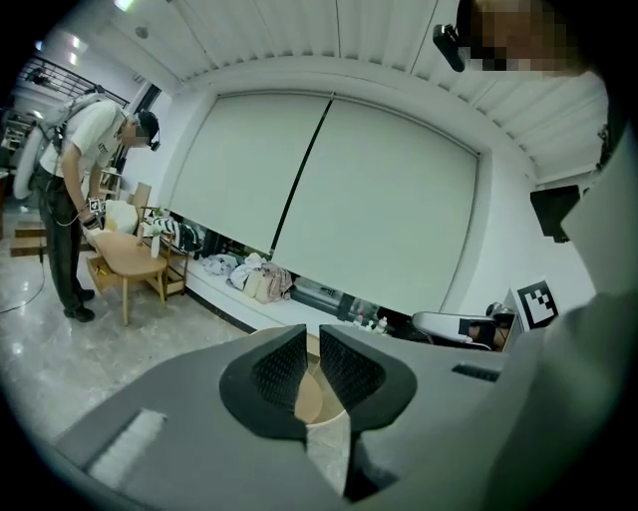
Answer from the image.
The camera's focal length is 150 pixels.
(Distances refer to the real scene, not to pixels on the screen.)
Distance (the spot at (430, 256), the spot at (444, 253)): 16 cm
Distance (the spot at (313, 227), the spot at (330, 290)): 75 cm
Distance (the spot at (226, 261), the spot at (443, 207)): 224 cm
